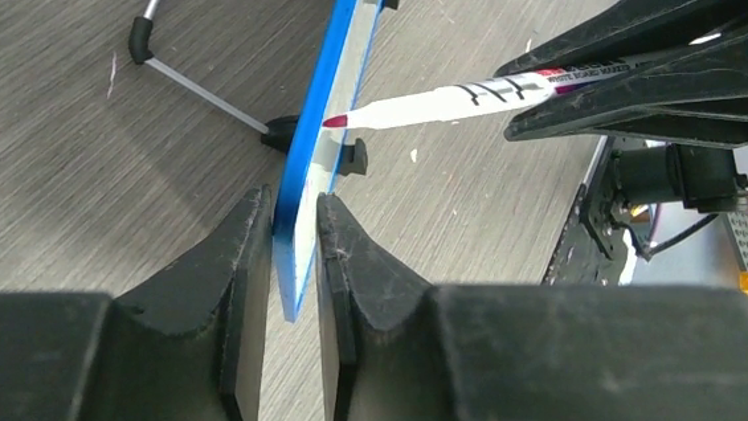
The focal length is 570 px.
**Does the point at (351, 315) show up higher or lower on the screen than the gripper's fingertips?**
Lower

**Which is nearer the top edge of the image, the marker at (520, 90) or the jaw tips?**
The marker at (520, 90)

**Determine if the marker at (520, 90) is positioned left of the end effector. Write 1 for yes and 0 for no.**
0

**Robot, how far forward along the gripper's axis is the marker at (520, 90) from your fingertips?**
Around 0.036 meters

